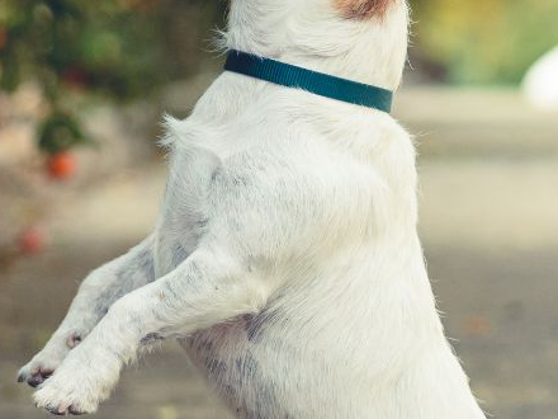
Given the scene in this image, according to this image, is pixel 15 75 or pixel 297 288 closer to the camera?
pixel 297 288

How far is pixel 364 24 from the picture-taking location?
3.45 m

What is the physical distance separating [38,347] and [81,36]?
1.31 metres

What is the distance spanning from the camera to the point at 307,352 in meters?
3.43

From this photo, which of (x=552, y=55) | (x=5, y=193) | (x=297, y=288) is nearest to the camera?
(x=297, y=288)

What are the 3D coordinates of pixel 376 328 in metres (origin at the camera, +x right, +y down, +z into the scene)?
(0.18, 0.22, 3.44)

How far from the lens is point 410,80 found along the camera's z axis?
50.5 m

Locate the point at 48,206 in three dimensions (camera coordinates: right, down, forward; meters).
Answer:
(-1.56, -0.02, 12.61)

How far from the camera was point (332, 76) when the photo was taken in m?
3.41

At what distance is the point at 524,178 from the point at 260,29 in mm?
12528

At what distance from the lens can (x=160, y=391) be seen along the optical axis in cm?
680

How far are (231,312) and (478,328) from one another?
4.99 m

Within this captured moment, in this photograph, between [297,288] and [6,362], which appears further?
[6,362]

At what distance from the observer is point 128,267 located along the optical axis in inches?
145

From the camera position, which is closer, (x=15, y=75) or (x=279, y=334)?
(x=279, y=334)

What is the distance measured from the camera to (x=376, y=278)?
344cm

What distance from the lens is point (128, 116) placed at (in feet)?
52.7

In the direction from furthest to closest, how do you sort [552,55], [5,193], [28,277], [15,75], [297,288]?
[552,55] → [5,193] → [28,277] → [15,75] → [297,288]

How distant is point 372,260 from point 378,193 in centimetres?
13

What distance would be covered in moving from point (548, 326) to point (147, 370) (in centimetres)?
197

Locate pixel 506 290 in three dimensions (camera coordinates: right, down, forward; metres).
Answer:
(1.14, 0.40, 9.35)

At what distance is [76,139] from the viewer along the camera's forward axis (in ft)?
23.3

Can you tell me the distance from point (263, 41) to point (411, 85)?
45.3 m
